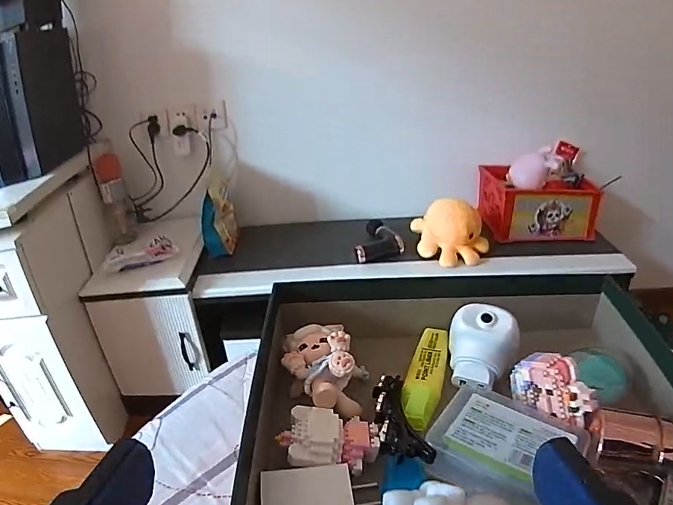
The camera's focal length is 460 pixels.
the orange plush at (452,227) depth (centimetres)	109.6
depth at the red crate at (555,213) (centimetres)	117.2
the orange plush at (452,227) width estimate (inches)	6.6
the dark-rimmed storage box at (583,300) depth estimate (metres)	0.355
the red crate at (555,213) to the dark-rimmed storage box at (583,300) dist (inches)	37.2
